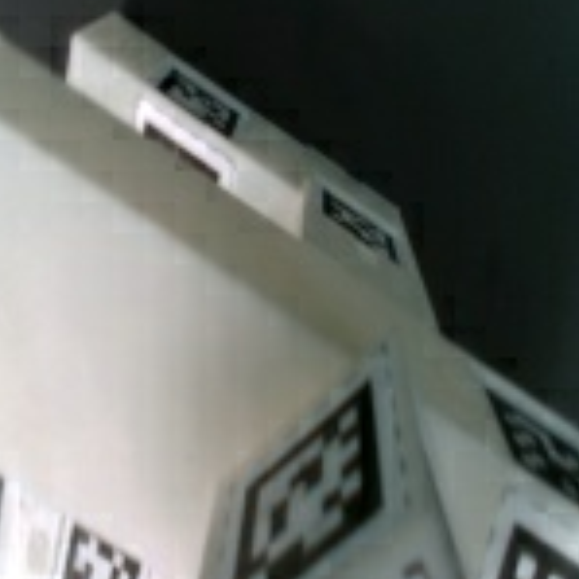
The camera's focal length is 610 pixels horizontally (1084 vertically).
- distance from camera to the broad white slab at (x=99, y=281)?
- Somewhere near 9.0 centimeters.
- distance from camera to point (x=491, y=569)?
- Somewhere near 9.5 centimeters.
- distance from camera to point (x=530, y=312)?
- Somewhere near 18.9 centimeters.
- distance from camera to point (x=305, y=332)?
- Somewhere near 9.0 centimeters.
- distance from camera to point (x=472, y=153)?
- Somewhere near 18.3 centimeters.
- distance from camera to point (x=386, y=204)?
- Somewhere near 18.2 centimeters.
